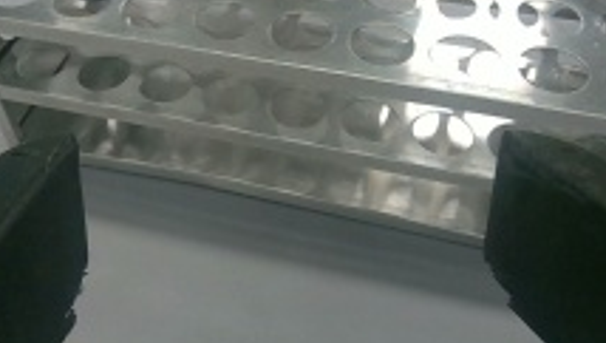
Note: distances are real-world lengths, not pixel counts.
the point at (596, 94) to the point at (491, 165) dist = 3 cm
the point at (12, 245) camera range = 7 cm
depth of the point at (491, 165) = 19 cm
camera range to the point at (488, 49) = 18 cm
